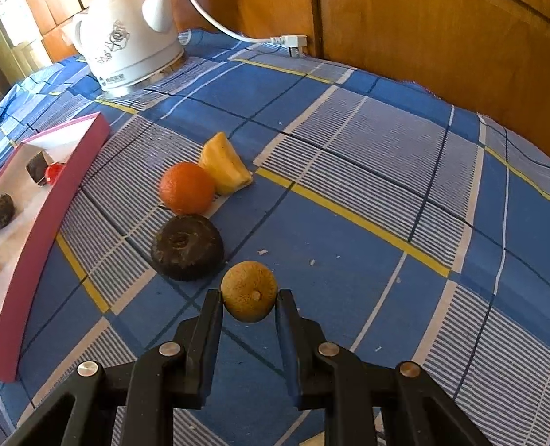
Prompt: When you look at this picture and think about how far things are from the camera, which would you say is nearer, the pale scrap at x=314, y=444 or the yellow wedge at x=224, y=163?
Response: The pale scrap

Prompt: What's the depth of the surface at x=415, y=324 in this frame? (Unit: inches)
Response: 5.5 inches

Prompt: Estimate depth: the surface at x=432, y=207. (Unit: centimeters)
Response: 18.1 centimeters

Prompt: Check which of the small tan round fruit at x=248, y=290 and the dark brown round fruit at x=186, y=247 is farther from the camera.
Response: The dark brown round fruit

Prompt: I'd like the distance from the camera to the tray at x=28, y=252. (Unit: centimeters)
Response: 15.2 centimeters

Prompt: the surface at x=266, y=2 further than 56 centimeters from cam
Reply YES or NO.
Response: NO

